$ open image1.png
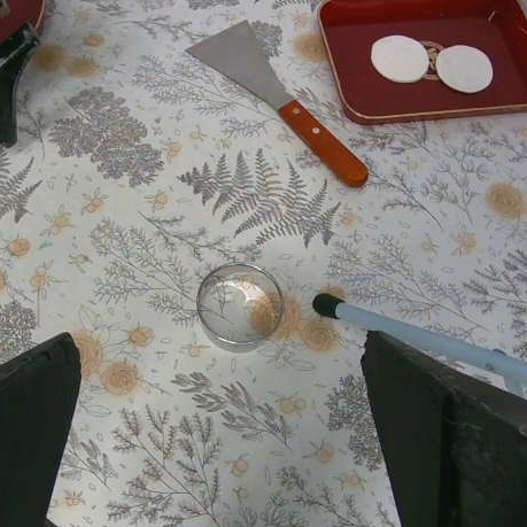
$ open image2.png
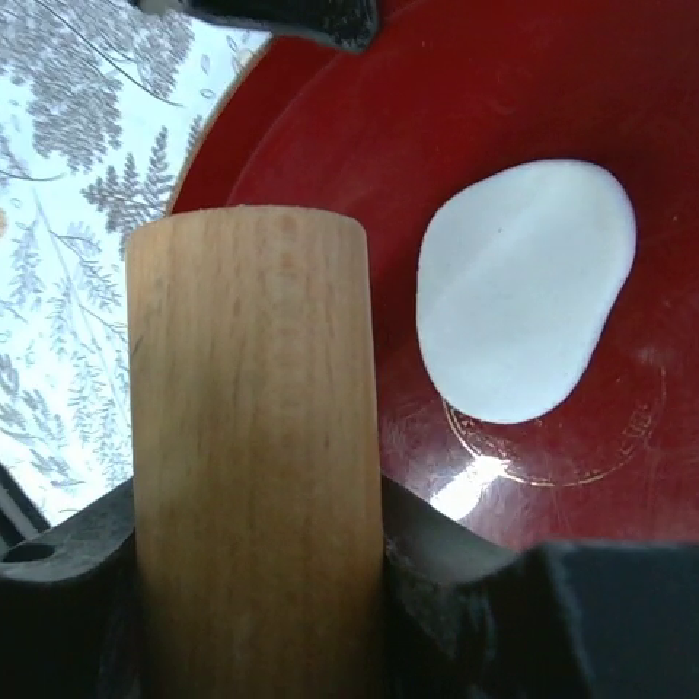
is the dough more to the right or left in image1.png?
Right

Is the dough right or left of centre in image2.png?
Right

